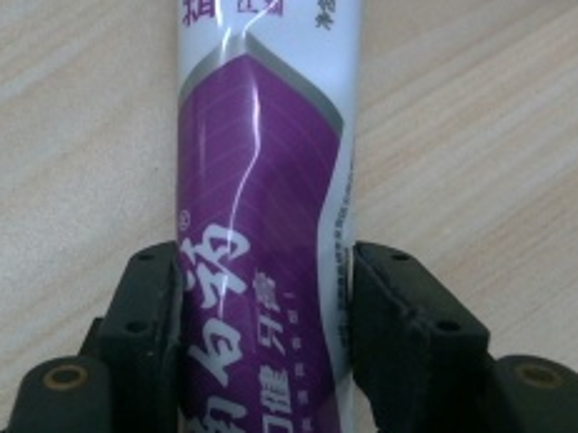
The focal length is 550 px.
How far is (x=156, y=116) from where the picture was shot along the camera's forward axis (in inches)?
4.49

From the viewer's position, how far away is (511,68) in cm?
13.0

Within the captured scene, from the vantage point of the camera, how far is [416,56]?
0.415 ft

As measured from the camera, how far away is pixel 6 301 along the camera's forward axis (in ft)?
0.336

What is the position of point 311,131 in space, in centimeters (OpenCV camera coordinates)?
(0.3, -1.3, 8.7)

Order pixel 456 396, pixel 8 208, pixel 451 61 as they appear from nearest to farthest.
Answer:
pixel 456 396, pixel 8 208, pixel 451 61

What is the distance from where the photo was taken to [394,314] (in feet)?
0.252

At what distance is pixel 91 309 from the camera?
0.105 m

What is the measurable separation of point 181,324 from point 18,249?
0.046 m

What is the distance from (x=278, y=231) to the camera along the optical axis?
0.084m

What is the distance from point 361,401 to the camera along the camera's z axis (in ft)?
0.331

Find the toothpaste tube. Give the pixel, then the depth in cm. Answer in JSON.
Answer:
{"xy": [263, 198], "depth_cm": 8.3}

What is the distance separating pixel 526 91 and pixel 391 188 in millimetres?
39

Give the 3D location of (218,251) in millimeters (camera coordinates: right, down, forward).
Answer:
(-11, 5, 82)

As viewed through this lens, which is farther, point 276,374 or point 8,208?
point 8,208

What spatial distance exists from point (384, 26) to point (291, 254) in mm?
67

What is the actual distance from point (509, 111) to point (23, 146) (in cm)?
10.5

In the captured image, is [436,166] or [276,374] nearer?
[276,374]
